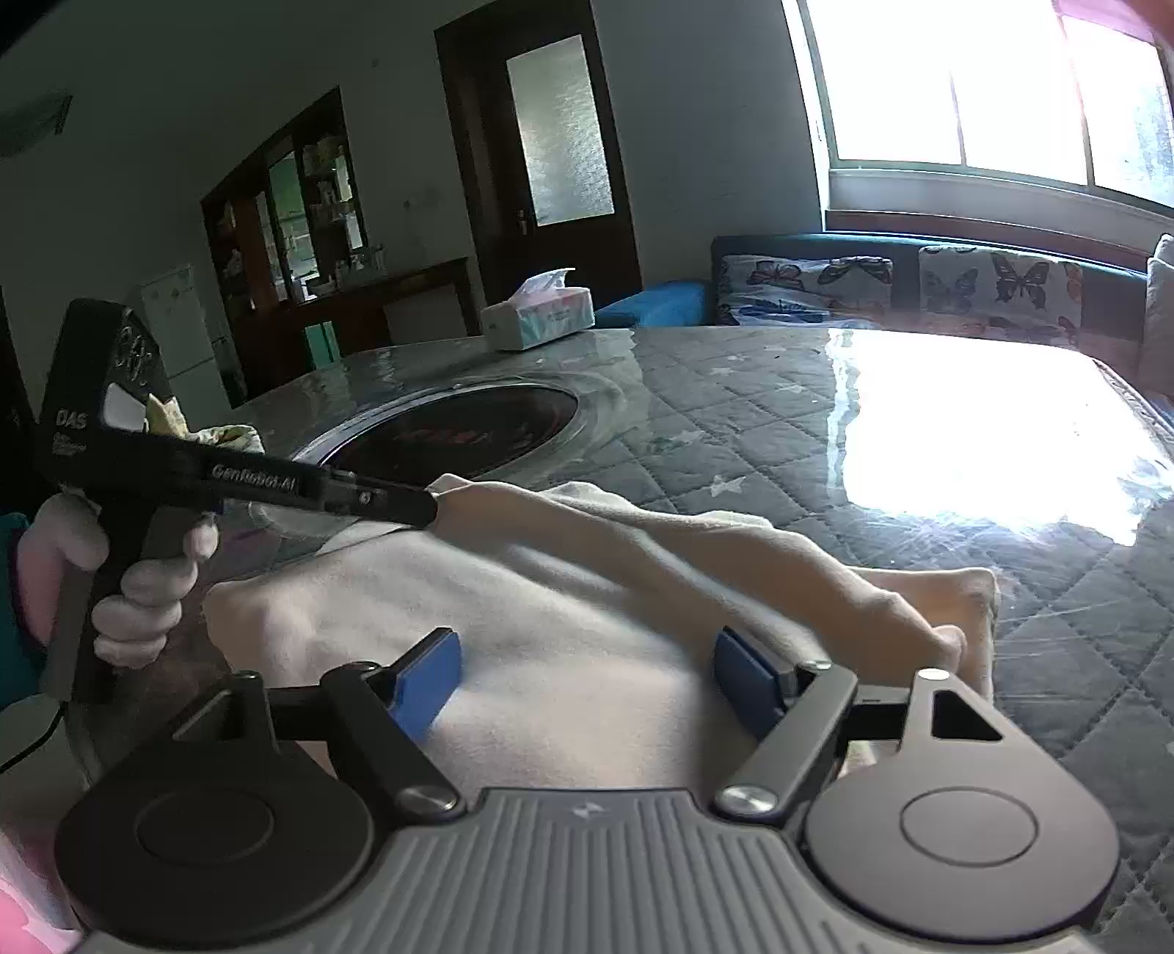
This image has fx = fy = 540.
The tissue box — how long is it, in m?

0.144 m

For this image, determine the depth of the cream cloth garment at (588, 607). Measure in m.

0.165 m

dist the tissue box at (523, 323) to the cream cloth garment at (588, 607), in m?

0.522 m

